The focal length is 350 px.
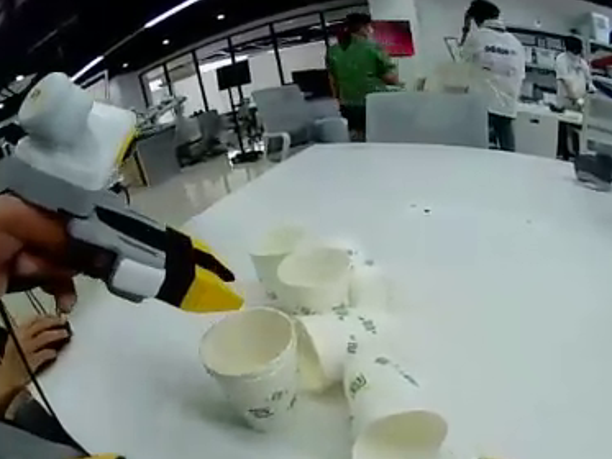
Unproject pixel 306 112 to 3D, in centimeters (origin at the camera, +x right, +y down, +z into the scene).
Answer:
(0.4, -84.1, 236.2)

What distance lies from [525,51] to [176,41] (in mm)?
5029

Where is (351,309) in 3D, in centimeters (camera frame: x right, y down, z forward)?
(4.2, 7.2, 30.6)

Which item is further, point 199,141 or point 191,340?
point 199,141

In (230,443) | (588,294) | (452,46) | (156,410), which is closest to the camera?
(230,443)

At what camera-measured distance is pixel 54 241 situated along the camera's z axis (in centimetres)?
16.8

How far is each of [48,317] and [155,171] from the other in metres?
4.271

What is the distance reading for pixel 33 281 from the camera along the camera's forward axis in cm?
17.7

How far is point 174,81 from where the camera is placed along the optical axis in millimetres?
5022

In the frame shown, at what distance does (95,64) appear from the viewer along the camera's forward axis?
4380 millimetres

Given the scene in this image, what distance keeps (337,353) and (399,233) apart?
0.327 metres

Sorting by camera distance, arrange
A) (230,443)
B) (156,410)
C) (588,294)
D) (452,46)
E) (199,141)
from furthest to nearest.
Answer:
1. (199,141)
2. (452,46)
3. (588,294)
4. (156,410)
5. (230,443)

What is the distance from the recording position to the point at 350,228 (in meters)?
0.595

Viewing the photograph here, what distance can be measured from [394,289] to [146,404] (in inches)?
12.73

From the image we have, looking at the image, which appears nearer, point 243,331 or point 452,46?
point 243,331

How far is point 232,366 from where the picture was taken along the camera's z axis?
0.253 m

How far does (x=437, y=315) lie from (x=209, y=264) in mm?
257

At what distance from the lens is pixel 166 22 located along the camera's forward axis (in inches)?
163.99

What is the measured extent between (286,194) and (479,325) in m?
0.571

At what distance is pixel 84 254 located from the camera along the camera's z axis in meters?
0.177

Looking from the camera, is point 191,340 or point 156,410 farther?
point 191,340

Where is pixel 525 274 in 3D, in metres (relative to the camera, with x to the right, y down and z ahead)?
(0.303, 0.049, 0.404)

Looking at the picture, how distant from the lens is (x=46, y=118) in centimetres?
14.0
